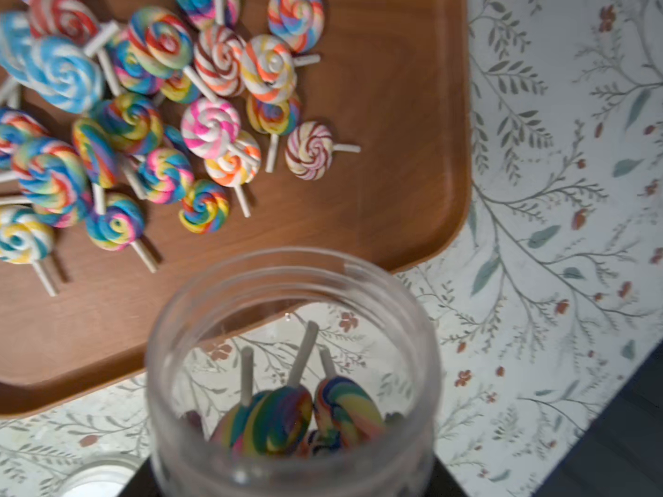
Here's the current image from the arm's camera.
Prompt: What's the depth to pixel column 2, row 13? No need to be exact. Write numbers in words.
Response: Eleven centimetres

Prompt: Let me know the depth of pixel column 455, row 42. No need to be exact. Write numbers in words.
Response: Eighteen centimetres

Prompt: Range to pixel column 302, row 22? No need to be exact. Write numbers in words.
Response: Fifteen centimetres

